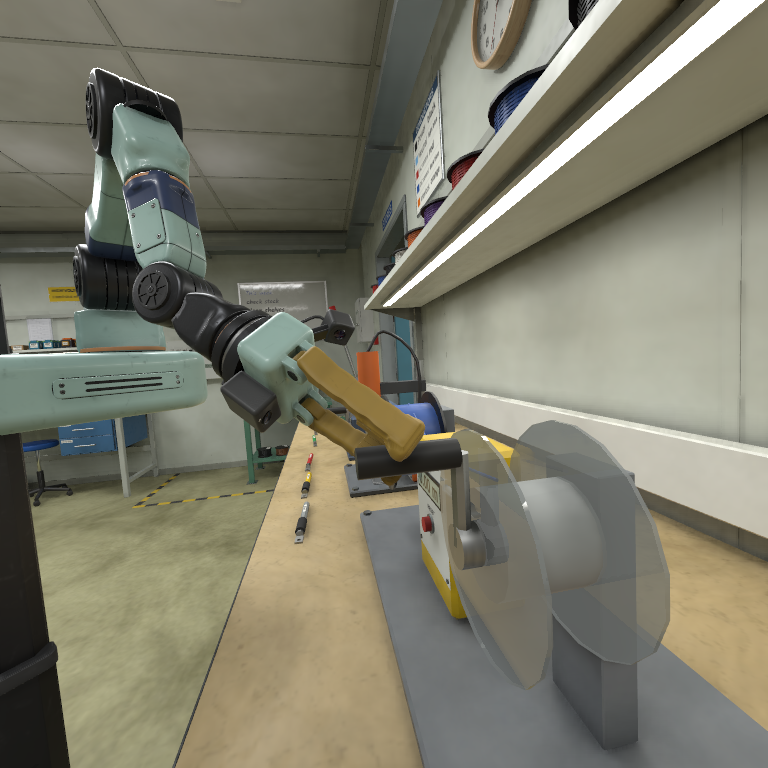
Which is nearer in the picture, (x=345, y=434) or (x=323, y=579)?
(x=345, y=434)

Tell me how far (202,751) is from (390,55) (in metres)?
2.069

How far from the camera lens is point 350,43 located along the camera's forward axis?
1744mm

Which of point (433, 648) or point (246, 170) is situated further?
point (246, 170)

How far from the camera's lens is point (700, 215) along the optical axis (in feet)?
1.787

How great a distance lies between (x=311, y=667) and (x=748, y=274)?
2.410 ft

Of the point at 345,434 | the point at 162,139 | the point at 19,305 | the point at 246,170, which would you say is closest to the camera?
the point at 345,434

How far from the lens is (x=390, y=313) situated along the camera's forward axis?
201.8cm

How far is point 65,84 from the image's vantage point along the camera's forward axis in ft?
6.169

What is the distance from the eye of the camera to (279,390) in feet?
0.846

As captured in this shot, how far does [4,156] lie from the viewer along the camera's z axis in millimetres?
2442

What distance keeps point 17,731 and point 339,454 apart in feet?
2.842

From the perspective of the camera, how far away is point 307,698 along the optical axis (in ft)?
1.096

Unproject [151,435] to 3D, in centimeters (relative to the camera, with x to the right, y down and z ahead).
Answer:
(-257.7, 57.1, 396.3)

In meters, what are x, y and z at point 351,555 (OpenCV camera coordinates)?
(-0.052, 0.275, 0.574)

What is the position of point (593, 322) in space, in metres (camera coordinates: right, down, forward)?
(0.452, -0.133, 0.772)

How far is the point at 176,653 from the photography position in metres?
1.479

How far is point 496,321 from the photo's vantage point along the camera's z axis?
1.190 meters

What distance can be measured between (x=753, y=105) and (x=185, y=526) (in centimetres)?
328.2

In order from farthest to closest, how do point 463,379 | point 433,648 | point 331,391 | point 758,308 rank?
1. point 463,379
2. point 758,308
3. point 433,648
4. point 331,391

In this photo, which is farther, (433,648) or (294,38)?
(294,38)

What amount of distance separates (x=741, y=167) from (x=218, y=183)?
3409mm

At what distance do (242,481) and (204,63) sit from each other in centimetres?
324.4
